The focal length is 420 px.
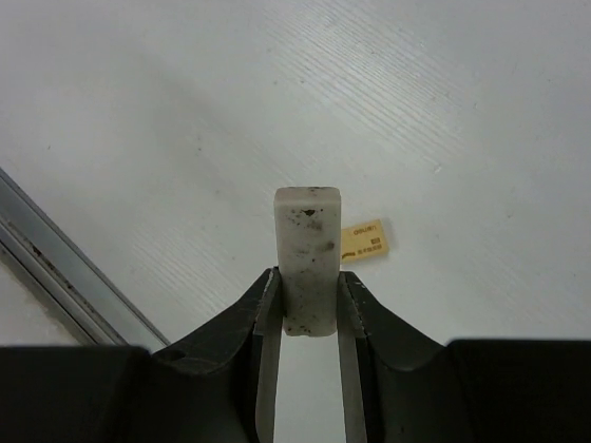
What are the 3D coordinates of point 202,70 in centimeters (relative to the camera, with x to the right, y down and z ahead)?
(-6.9, -11.2, 31.0)

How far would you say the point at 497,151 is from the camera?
0.259 m

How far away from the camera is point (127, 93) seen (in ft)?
1.061

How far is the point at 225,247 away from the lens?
297mm

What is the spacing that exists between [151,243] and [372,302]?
0.239 meters

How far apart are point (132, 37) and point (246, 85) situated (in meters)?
0.105

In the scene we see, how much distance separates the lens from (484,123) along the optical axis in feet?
0.858

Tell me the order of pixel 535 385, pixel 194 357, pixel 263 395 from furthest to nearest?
pixel 263 395 → pixel 194 357 → pixel 535 385

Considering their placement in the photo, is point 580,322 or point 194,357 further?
point 580,322

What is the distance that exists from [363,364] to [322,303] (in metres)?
0.065

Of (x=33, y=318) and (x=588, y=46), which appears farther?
(x=33, y=318)

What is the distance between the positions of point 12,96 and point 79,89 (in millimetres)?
65

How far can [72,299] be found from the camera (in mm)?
325

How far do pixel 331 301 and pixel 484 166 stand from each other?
0.173 metres

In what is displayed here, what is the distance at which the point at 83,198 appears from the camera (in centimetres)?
32.6

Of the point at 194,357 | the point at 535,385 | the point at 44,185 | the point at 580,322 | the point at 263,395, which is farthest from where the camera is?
the point at 44,185

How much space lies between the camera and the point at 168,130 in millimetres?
313

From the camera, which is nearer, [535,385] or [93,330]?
[535,385]

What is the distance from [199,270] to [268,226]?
60 millimetres

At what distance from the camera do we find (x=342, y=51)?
0.939ft

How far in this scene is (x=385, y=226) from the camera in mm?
272

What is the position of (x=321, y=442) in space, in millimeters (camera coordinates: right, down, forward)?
(17, 146, 273)

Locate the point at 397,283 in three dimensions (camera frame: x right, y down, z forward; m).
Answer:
(0.066, 0.040, 0.268)
